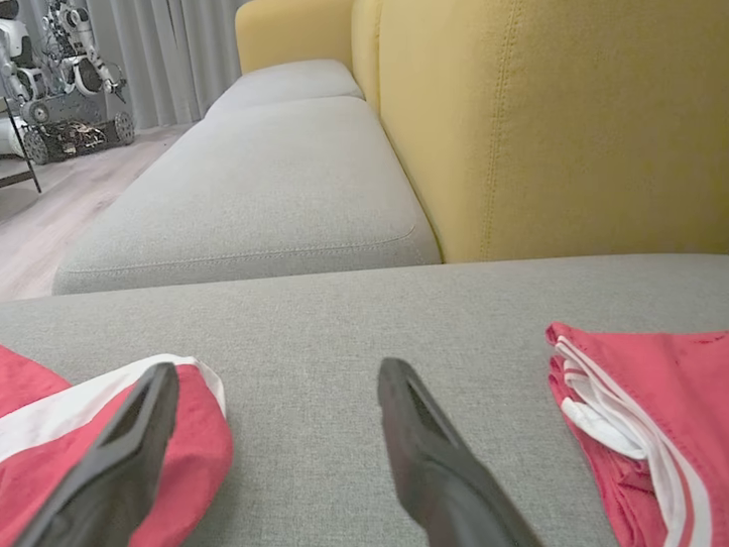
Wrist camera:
Which is the far one, pixel (638,86) or pixel (235,330)?
Answer:
pixel (638,86)
What's the range from the camera to pixel (398,79) (metres)?
Answer:
1.131 meters
Estimate depth: pixel (113,114). In metres, please.
Answer:
3.194 meters
Between pixel (191,415) and pixel (327,93), which is at greater depth?
Answer:
pixel (327,93)
